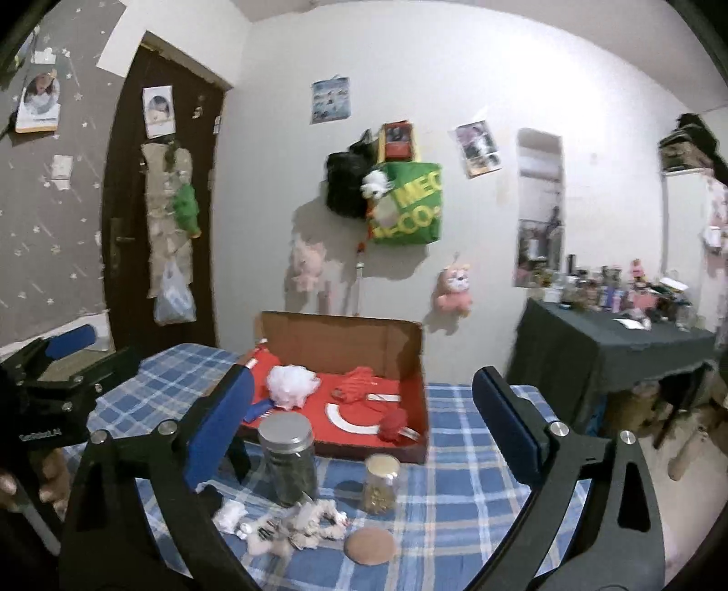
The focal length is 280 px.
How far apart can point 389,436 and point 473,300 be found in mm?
1144

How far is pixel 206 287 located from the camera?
5.088 ft

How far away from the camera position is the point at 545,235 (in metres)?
1.254

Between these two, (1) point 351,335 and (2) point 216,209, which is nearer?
(1) point 351,335

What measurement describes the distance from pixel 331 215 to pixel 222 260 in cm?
75.3

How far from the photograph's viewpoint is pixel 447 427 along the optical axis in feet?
1.424

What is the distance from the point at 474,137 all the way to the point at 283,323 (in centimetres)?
130.7

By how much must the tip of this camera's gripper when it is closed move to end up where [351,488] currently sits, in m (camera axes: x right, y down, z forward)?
(-0.015, 0.227, 0.176)

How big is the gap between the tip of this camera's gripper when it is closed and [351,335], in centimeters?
47.0

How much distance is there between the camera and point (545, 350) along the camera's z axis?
1.040 meters

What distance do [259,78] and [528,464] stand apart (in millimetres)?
2007

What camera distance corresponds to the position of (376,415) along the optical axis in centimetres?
47.1

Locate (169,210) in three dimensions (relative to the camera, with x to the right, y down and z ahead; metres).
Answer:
(-0.957, -0.398, 1.121)

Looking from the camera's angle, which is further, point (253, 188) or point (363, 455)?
point (253, 188)

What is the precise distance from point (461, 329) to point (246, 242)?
130.5cm

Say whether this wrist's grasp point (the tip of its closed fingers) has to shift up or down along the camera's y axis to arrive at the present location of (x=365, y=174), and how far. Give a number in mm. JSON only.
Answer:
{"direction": "up", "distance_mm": 539}

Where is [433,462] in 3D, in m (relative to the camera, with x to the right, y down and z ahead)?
(0.107, 0.257, 0.352)

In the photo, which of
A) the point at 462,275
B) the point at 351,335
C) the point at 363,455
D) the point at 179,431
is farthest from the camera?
the point at 462,275

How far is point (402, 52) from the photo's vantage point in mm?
1169

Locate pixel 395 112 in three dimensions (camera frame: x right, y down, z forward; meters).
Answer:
(0.175, -0.936, 1.262)

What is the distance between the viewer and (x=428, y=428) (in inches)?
13.27

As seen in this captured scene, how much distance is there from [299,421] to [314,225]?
1284 mm

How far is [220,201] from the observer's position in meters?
1.511

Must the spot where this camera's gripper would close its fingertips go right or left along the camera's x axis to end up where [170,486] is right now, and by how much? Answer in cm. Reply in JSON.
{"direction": "left", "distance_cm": 4.7}

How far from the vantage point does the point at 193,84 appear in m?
1.064

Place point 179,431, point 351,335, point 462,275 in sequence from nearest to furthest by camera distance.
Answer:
point 179,431, point 351,335, point 462,275

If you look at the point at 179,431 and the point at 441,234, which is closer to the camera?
the point at 179,431
